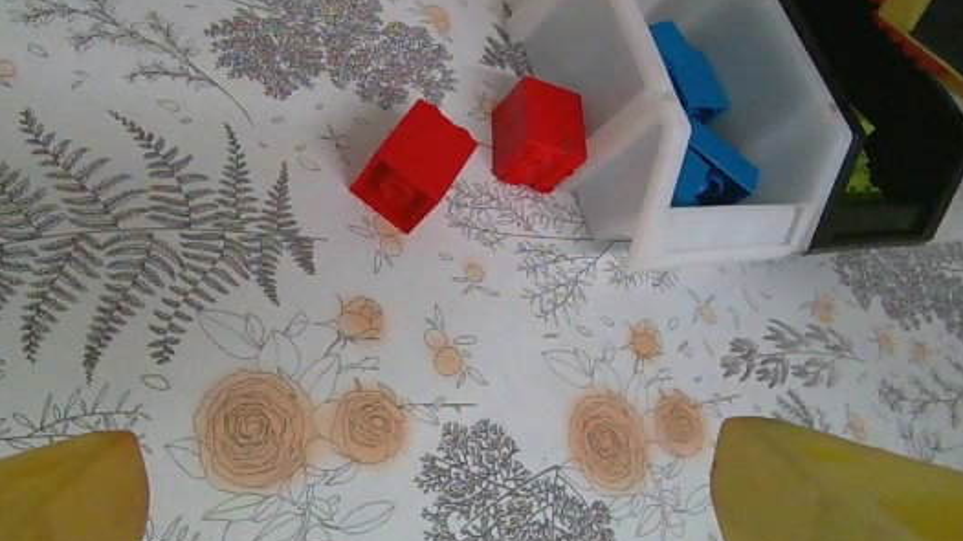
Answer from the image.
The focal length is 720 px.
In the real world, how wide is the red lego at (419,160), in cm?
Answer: 3.2 cm
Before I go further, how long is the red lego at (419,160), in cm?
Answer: That's around 4.8 cm.
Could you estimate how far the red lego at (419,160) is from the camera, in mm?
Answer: Depth: 283 mm.
